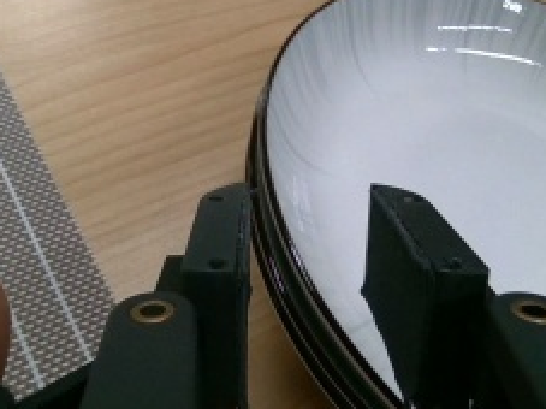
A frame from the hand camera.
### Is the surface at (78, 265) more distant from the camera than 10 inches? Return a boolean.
false

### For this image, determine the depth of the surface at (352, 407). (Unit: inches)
3.6 inches from the camera.

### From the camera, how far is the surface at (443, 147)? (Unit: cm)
It's roughly 17.9 centimetres from the lens.

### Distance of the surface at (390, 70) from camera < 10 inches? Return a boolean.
true

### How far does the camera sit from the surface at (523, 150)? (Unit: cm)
Roughly 19.1 centimetres from the viewpoint.

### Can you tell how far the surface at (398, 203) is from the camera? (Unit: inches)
Looks like 3.5 inches.

